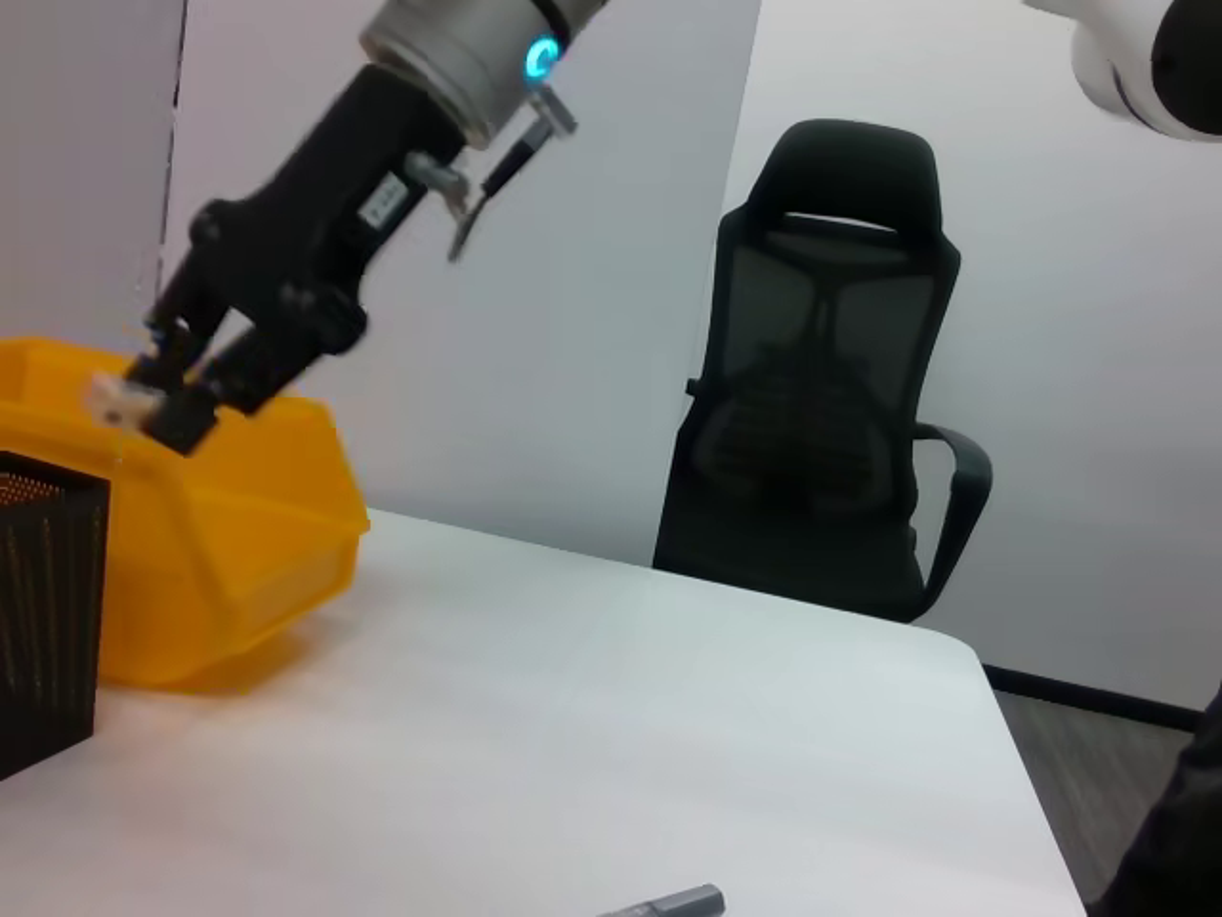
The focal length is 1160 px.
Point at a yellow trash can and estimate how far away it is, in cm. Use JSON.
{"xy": [235, 535], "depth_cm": 62.8}
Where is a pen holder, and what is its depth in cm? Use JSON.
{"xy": [52, 507], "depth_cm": 42.8}
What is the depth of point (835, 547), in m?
2.160
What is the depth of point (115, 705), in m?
0.511
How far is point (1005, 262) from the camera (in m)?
2.591
